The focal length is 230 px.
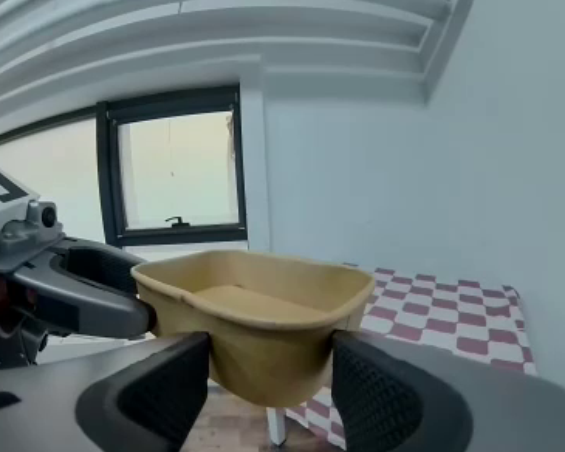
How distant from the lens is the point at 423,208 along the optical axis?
1.235 m

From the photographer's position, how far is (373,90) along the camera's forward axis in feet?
3.644

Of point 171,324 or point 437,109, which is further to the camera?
point 437,109

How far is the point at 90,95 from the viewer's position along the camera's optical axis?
1.032 meters

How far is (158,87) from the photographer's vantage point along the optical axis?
44.82 inches

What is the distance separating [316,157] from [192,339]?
114.3cm

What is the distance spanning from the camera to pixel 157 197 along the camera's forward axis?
1.378m

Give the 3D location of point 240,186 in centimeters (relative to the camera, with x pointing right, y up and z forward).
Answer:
(-24.6, 23.2, 134.8)

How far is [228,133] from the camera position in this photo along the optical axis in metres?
1.340

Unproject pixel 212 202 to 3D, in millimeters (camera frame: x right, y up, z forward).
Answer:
(-433, 148, 1412)

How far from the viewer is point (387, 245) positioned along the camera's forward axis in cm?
125.0

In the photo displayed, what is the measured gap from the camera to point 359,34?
1049 mm

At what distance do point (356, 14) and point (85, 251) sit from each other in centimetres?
145.9

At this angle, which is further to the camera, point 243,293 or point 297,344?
point 243,293

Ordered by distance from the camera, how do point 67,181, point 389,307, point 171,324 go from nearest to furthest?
point 171,324 < point 389,307 < point 67,181

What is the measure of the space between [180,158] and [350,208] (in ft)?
3.444

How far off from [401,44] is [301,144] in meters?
0.897

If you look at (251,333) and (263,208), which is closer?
(251,333)

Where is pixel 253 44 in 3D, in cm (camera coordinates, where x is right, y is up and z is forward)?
(-14.2, 90.8, 97.9)

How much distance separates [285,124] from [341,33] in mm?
635

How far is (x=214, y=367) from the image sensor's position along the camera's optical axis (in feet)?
0.334

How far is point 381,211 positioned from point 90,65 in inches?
71.75

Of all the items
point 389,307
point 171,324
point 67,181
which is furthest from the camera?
point 67,181
